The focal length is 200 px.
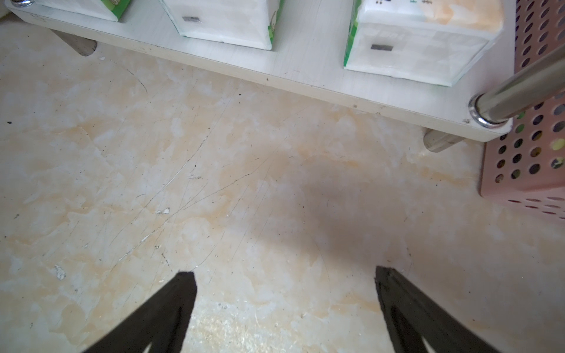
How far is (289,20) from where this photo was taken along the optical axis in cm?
19.2

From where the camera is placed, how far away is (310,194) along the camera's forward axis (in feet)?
0.720

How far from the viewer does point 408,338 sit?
79mm

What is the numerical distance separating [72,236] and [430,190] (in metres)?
0.395

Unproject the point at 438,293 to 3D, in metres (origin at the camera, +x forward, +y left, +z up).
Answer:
(0.193, -0.151, -0.109)

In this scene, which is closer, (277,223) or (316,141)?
(277,223)

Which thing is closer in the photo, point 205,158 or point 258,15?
point 258,15

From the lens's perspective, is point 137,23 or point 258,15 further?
point 137,23

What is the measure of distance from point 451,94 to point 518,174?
9.5 cm

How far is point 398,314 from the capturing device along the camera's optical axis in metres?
0.082

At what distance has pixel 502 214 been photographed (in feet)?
0.683

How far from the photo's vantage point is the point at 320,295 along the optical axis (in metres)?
0.195

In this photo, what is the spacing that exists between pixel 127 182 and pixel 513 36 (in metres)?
0.417

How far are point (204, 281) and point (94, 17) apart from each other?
272 millimetres

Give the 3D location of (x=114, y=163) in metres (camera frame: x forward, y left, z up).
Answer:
(0.235, 0.202, 0.011)

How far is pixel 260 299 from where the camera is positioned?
7.73 inches

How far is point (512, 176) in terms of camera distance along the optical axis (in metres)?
0.184

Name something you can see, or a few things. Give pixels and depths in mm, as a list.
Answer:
- tabletop (214, 183): 226 mm
